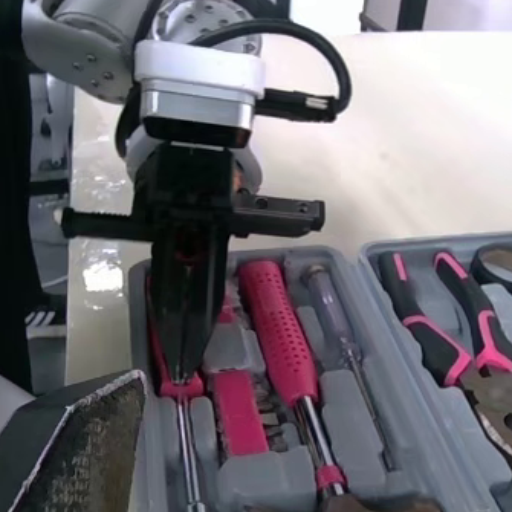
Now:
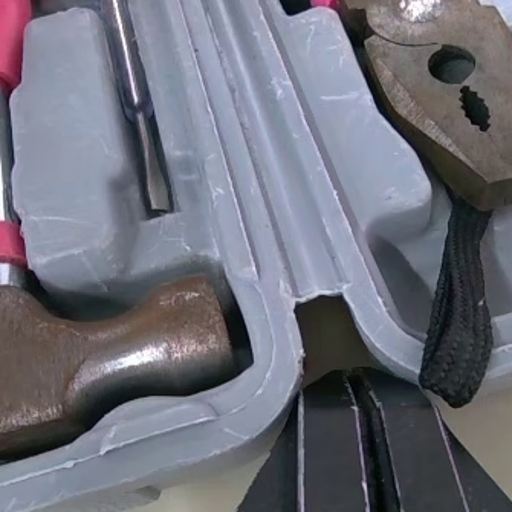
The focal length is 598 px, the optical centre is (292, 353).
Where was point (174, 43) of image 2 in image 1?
[394, 395]
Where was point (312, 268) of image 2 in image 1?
[473, 501]
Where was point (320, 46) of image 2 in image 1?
[458, 405]
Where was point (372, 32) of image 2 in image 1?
[477, 402]
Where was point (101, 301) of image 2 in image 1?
[375, 506]
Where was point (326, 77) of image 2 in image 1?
[463, 421]
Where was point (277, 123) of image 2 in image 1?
[446, 438]
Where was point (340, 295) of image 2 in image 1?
out of view
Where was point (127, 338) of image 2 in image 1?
out of view
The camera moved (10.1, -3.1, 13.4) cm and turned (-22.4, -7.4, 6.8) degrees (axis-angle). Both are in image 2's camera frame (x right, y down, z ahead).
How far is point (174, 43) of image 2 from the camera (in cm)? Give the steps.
In image 1: (394, 395)
Lens distortion: small
Corrected for the turn = (394, 395) rotated by (22.4, 7.4, -6.8) degrees = (475, 133)
Parallax in x = 475 − 174 = 301 px
Pixels from centre = 475 − 292 = 183 px
Depth = (focal length × move right − pixels from centre × move ahead) ÷ parallax = (598 × 10.1 − 183 × 13.4) ÷ 301 = (6039.8 − 2452.2) ÷ 301 = 3587.6 ÷ 301 = 11.9 cm
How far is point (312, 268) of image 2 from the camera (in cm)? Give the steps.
In image 1: (473, 501)
Lens distortion: small
Corrected for the turn = (473, 501) rotated by (22.4, 7.4, -6.8) degrees = (562, 237)
Parallax in x = 562 − 312 = 250 px
Pixels from centre = 562 − 292 = 270 px
Depth = (focal length × move right − pixels from centre × move ahead) ÷ parallax = (598 × 10.1 − 270 × 13.4) ÷ 250 = (6039.8 − 3618) ÷ 250 = 2421.8 ÷ 250 = 9.7 cm
